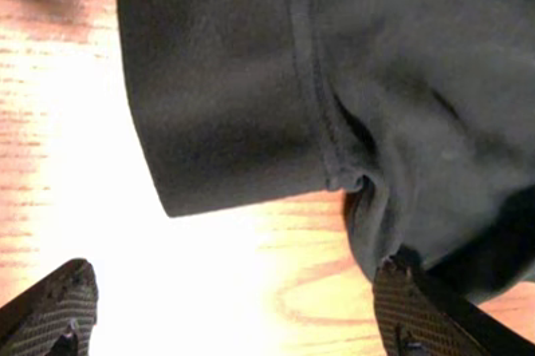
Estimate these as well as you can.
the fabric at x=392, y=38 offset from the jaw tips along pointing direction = 0.085 meters
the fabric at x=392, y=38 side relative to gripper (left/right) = right
